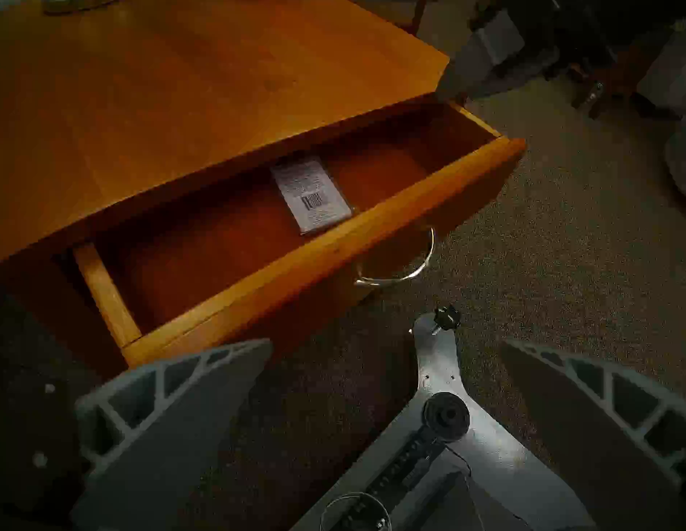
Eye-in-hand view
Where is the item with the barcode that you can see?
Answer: In the open drawer
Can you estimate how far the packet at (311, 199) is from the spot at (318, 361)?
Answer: 527 millimeters.
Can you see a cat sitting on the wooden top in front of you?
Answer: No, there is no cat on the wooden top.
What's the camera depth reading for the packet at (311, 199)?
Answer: 376 millimeters.
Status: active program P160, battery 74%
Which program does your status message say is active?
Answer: P160
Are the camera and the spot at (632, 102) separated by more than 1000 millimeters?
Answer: Yes.
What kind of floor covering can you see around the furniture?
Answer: Dark brownish carpet
